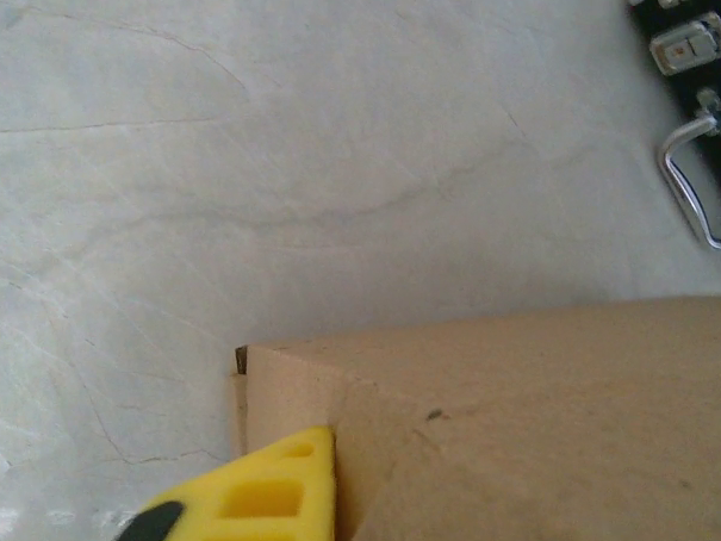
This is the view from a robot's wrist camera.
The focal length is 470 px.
**Question:** Estimate the distance from the camera to the spot at (364, 17). Roughly is fine. Spell it out.
**Answer:** two hundred fifty-one millimetres

**Question:** From the viewpoint of this shot, is the spot at (53, 312) under 90 millimetres away?
**Answer:** nope

**Question:** Given the spot at (126, 443) and the spot at (396, 124), return the one farther from the camera.
**Answer:** the spot at (396, 124)

**Question:** which one closer to camera, the spot at (505, 165) or the spot at (86, 507)?
**Answer:** the spot at (86, 507)

**Question:** Guess how far the spot at (132, 166) is from the lens. Roughly is fine. Spell it out.
**Answer:** two hundred fourteen millimetres

